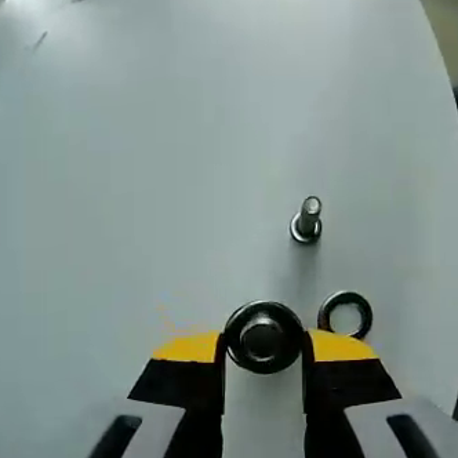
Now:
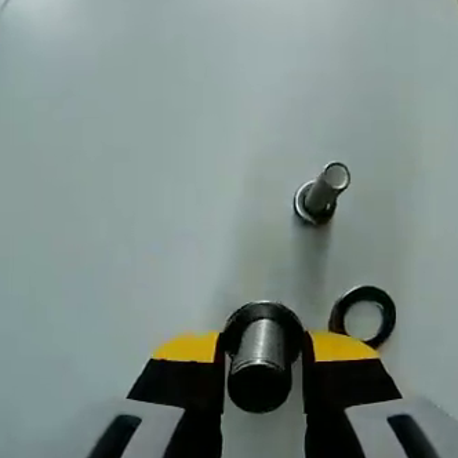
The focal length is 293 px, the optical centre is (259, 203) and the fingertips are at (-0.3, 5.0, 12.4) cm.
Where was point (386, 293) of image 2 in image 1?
[363, 298]
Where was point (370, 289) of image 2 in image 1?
[350, 294]
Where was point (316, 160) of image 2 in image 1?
[308, 195]
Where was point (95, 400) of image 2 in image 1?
[98, 400]
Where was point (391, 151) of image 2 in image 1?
[369, 186]
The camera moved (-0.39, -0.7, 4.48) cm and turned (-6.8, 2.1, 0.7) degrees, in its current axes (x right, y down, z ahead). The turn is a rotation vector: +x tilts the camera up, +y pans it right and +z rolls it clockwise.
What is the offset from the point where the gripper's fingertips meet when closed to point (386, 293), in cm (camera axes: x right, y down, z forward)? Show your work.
Match in image 1: (363, 298)
Lens distortion: significant, but it mostly cancels in the depth
Without the rotation = (363, 298) rotated by (6.8, -2.1, -0.7) degrees = (349, 259)
Parallax in x = 349 - 386 = -37 px
Pixels from centre = 349 - 259 = 90 px
Depth = (focal length × move right - pixels from centre × move ahead) / parallax = (293 × (-0.39) - 90 × 4.48) / (-37) = (-114.27 - 403.2) / (-37) = -517.47 / (-37) = 14.0 cm
Right of the camera ≈ 6.7 cm
Down from the camera ≈ 4.8 cm
From the fingertips = (right, down, depth) - fingertips = (6.7, 4.8, 14.0) - (-0.3, 5.0, 12.4) = (7.0, -0.2, 1.6) cm
If I closed now, would that point be between the fingertips? no
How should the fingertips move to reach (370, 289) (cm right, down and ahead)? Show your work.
Match in image 1: (350, 294)
Lens distortion: significant, but it mostly cancels in the depth
Without the rotation = (350, 294) rotated by (6.8, -2.1, -0.7) degrees = (337, 255)
Parallax in y = 255 - 289 = -34 px
Pixels from centre = 255 - 203 = 52 px
Depth = (focal length × move down - pixels from centre × move ahead) / parallax = (293 × (-0.7) - 52 × 4.48) / (-34) = (-205.1 - 232.96) / (-34) = -438.06 / (-34) = 12.9 cm
Right of the camera ≈ 5.3 cm
Down from the camera ≈ 4.1 cm
From the fingertips = (right, down, depth) - fingertips = (5.3, 4.1, 12.9) - (-0.3, 5.0, 12.4) = (5.6, -0.9, 0.5) cm
If I closed now, would that point be between the fingertips? no
